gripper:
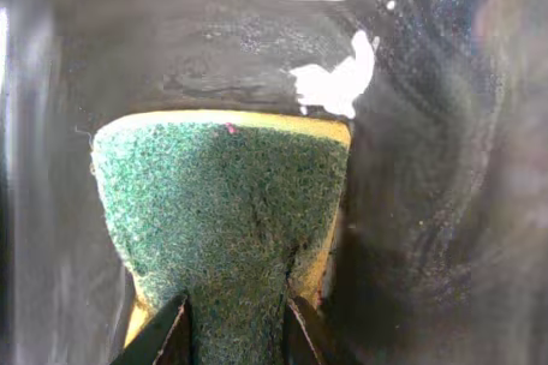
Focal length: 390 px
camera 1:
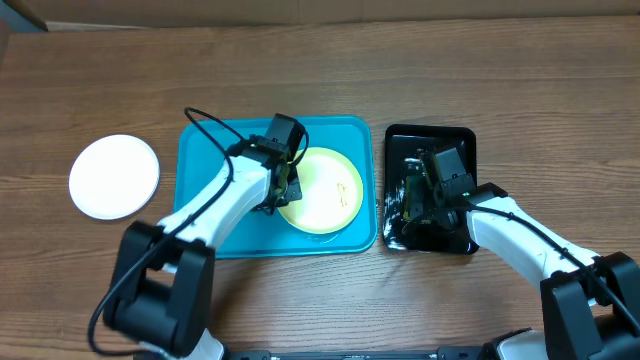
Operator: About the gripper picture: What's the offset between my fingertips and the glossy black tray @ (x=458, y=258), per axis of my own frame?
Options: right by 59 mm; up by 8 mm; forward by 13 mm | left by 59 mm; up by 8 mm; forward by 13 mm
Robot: right by 59 mm; up by 8 mm; forward by 13 mm
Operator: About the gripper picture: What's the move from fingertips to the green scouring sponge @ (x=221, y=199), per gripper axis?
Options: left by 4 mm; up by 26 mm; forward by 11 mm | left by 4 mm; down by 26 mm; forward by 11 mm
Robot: left by 4 mm; up by 26 mm; forward by 11 mm
